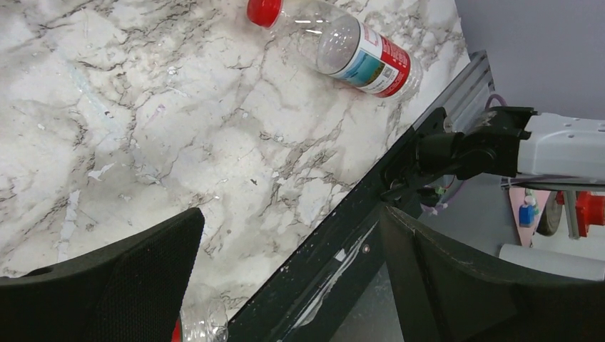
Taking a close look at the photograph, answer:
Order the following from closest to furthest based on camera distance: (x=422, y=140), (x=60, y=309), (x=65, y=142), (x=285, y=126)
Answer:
(x=60, y=309) → (x=65, y=142) → (x=285, y=126) → (x=422, y=140)

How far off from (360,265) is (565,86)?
523 millimetres

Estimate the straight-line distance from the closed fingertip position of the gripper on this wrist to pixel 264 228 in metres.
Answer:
0.17

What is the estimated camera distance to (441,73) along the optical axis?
0.53 metres

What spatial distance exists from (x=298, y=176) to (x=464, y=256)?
10.31 inches

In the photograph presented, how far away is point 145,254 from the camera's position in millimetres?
95

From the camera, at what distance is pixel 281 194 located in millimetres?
328

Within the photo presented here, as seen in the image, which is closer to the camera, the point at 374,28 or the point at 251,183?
the point at 251,183

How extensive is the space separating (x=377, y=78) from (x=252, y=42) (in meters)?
0.14

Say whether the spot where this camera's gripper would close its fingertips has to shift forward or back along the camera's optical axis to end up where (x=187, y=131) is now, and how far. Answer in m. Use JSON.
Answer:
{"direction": "forward", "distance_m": 0.115}

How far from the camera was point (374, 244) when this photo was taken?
1.389ft

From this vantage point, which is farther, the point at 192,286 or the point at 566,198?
the point at 566,198

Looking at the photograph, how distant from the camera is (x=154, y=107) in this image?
247mm

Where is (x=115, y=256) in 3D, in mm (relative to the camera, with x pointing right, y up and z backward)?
(-52, -23, -85)

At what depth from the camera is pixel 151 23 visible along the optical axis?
244mm

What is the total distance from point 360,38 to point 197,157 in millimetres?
195

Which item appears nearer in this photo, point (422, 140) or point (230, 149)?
point (230, 149)

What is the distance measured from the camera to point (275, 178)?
0.32 m

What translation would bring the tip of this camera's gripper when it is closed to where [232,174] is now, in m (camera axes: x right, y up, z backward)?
(-0.061, 0.019, -0.143)

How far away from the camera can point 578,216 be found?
1131 millimetres

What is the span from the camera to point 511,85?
62.6 cm

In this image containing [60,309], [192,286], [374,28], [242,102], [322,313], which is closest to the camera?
[60,309]

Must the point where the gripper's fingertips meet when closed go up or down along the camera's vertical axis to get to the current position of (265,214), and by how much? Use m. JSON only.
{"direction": "down", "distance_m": 0.021}

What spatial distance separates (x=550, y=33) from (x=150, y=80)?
645mm

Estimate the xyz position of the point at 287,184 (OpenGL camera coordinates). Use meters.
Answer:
(-0.019, -0.011, -0.333)

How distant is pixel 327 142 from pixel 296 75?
8.4 centimetres

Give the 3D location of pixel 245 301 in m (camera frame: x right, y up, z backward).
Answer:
(-0.059, -0.124, -0.304)
